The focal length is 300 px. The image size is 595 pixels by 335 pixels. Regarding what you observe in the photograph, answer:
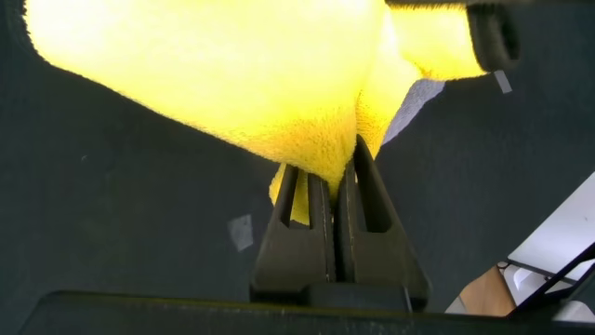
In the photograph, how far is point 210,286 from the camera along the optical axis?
26.2cm

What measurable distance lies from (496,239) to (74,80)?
1.458 ft

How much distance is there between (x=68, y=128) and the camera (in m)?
0.237

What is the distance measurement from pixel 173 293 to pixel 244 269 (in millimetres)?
63

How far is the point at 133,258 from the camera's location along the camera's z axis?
24.6 cm

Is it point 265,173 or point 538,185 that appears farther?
point 538,185

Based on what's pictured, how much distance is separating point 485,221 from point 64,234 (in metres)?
0.409

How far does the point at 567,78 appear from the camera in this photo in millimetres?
369

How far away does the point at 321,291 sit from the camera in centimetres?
7.4

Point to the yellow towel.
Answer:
(223, 64)

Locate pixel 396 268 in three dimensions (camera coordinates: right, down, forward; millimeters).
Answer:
(29, 29, 84)

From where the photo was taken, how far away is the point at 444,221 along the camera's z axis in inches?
12.64

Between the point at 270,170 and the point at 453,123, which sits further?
the point at 453,123

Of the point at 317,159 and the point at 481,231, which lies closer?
the point at 317,159

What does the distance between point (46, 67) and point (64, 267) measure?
15.8 centimetres

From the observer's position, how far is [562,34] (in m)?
0.369

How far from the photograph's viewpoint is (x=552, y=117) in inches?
14.24

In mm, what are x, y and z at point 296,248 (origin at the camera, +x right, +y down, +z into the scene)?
(1, 24, 87)
